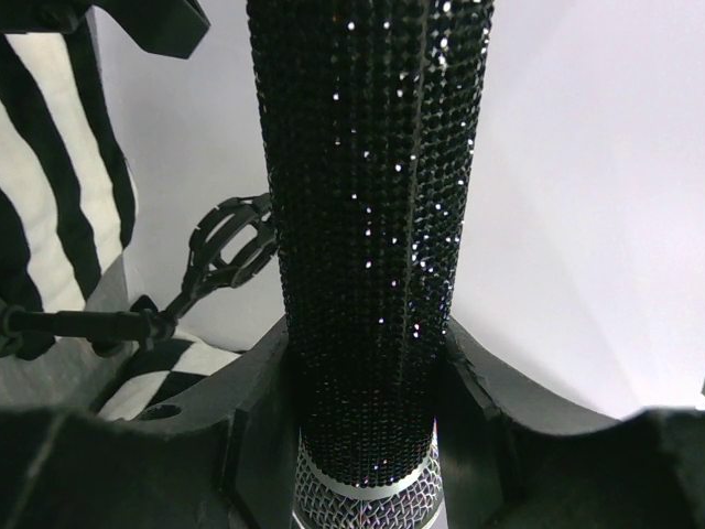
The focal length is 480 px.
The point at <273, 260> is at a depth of 72 cm.
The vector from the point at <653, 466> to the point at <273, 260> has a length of 70 cm.
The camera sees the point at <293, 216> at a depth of 8 cm.
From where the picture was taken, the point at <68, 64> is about 49 cm away.
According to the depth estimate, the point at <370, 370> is 10 cm from the camera.
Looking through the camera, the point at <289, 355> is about 11 cm away.
